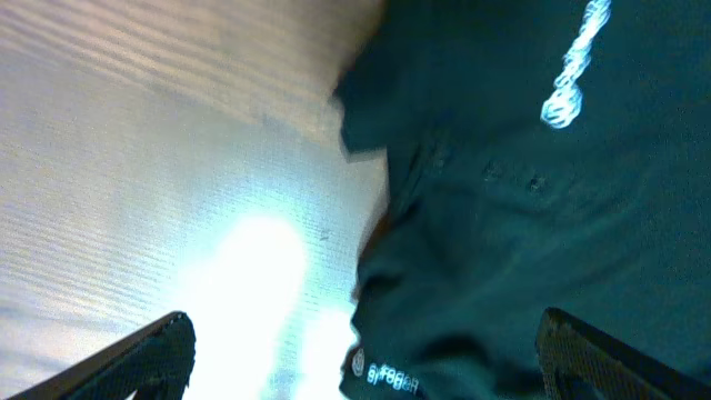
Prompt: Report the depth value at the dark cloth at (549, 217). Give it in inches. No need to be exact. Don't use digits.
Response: eleven inches

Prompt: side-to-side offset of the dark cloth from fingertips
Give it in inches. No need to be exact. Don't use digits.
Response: right six inches

